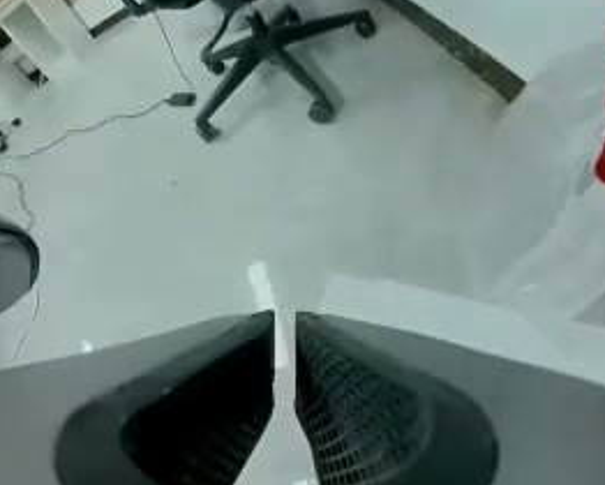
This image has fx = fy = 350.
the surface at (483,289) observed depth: 9.5 in.
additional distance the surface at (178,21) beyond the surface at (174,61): 10.4 in.
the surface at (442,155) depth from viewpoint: 27.9 in.
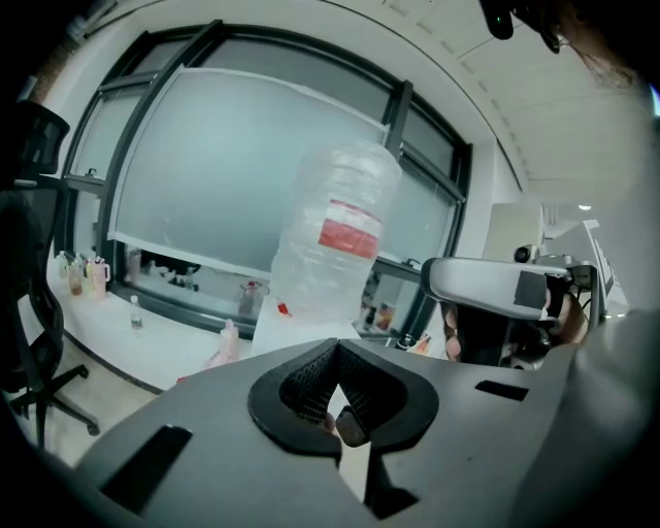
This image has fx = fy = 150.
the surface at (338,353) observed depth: 3.8 in.
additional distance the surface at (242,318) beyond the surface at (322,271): 24.0 in.
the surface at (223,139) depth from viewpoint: 25.1 in.
